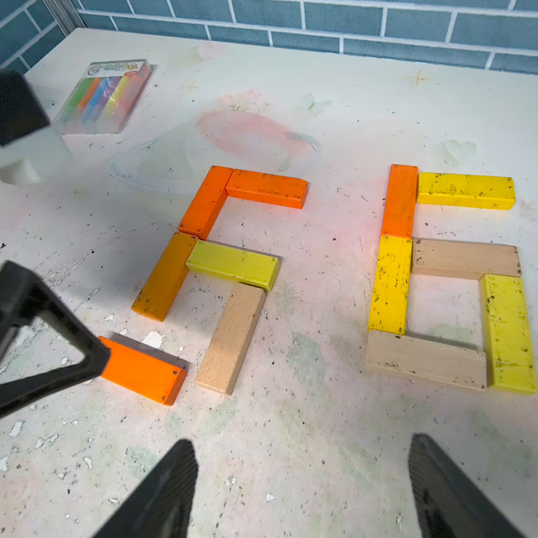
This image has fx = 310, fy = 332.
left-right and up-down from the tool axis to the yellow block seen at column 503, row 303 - Right by 17.2 cm, down by 5.0 cm.
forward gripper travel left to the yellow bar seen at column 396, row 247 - 21.0 cm.
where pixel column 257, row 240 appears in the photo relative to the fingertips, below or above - Above.
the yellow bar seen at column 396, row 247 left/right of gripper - Right.
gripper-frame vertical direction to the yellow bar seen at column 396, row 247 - Down.
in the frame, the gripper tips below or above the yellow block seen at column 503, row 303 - Below.
